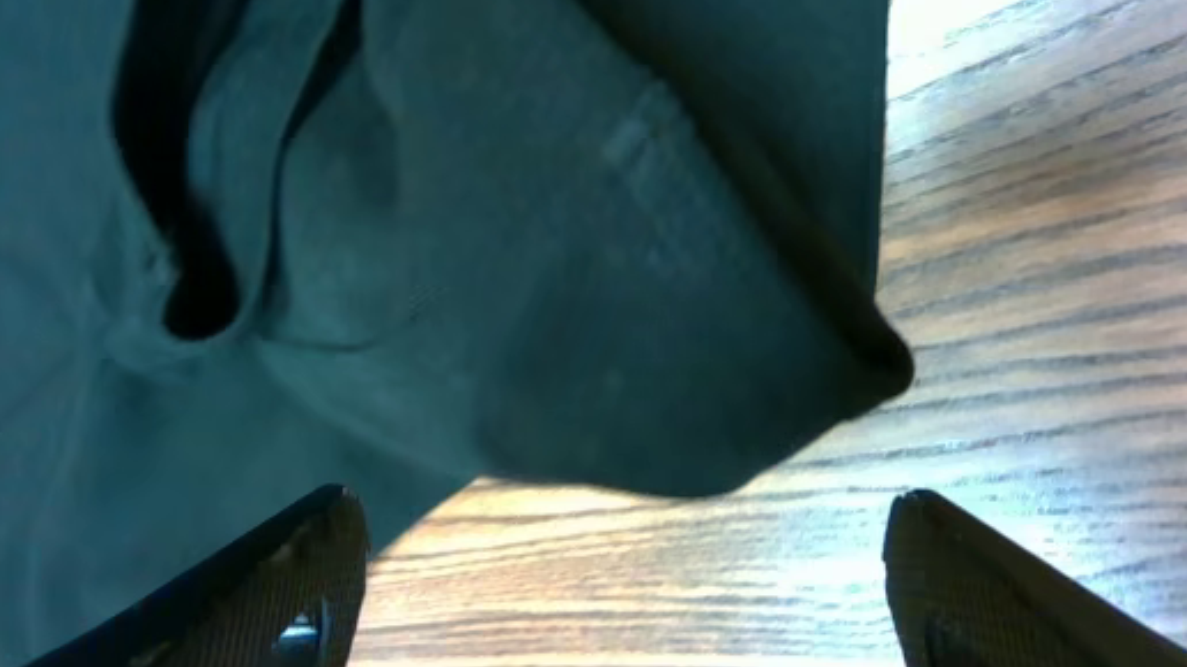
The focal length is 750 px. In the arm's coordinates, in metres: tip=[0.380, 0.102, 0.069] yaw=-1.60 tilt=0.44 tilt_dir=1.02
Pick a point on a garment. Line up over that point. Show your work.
Garment: pixel (387, 129)
Going straight down, the gripper lands at: (757, 344)
Offset right in the image ~ -0.057 m
Offset up in the image ~ 0.047 m
Image right, in the arm's axes = (cos(yaw), sin(yaw)) = (cos(-1.60), sin(-1.60)) = (-0.029, -1.000)
Image up, in the arm's axes = (-sin(yaw), cos(yaw)) = (1.000, -0.029)
Move = offset right * image right + offset up * image up = -0.057 * (-0.029, -1.000) + 0.047 * (1.000, -0.029) = (0.049, 0.056) m
Goal = tip + move = (0.380, 0.102) + (0.049, 0.056) = (0.429, 0.158) m
Length of the move = sqrt(0.049**2 + 0.056**2) = 0.074 m
Lined up before the move (within 0.02 m)? 0.074 >= 0.02, so no
